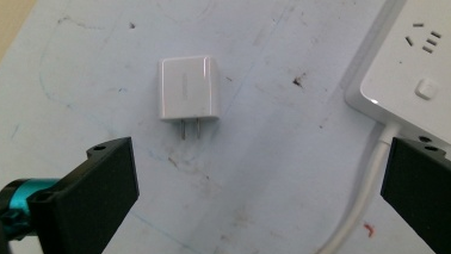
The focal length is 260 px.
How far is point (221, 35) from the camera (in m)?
0.228
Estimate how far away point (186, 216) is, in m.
0.220
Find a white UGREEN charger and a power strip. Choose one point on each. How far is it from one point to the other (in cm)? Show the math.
White UGREEN charger: at (187, 74), depth ≈ 20.0 cm
Power strip: at (419, 86), depth ≈ 18.7 cm
Offset across the image ≈ 17.1 cm
Depth offset = 20.0 - 18.7 = 1.3 cm
Straight-line distance = sqrt(offset across the image^2 + depth offset^2) = sqrt(17.1^2 + 1.3^2) = 17.1 cm
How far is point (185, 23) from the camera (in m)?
0.230
